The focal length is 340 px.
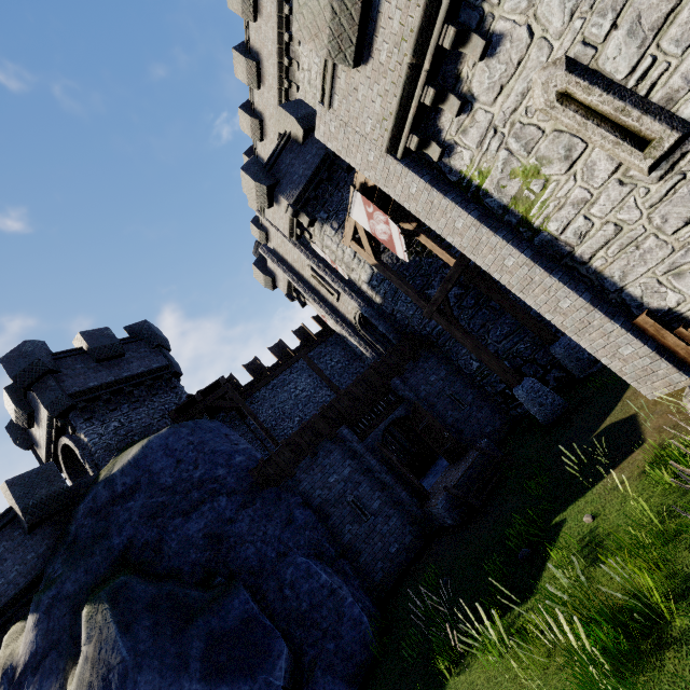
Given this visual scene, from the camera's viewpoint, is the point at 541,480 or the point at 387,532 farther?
the point at 387,532

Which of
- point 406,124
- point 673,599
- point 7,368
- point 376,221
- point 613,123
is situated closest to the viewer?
point 673,599

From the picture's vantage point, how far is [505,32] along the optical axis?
6.11 metres

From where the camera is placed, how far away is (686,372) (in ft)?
21.9

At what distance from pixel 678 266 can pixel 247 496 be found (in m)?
12.4

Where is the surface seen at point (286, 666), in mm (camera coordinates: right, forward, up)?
(-1296, 7609, -7098)

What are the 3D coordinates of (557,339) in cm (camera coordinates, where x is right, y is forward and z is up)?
(773, 1253, 22)

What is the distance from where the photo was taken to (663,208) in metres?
5.91

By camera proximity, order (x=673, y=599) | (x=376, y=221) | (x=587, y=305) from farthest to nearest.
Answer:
1. (x=376, y=221)
2. (x=587, y=305)
3. (x=673, y=599)

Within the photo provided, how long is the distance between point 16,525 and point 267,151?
22684 mm

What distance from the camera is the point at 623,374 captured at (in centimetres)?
754

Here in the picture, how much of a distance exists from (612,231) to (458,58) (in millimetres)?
4539

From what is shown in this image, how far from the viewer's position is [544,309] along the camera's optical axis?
8016 mm

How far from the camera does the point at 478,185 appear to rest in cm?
802

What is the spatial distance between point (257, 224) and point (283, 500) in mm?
23963

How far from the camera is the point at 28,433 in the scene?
17.6m

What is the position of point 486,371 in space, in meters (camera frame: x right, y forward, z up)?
(5.93, 14.43, -1.10)

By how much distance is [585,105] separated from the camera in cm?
585

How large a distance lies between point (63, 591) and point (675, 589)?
1378 cm

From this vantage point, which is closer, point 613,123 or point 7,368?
point 613,123

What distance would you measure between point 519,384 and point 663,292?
208 inches

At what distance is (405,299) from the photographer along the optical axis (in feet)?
51.1

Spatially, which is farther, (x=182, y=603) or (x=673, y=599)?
(x=182, y=603)
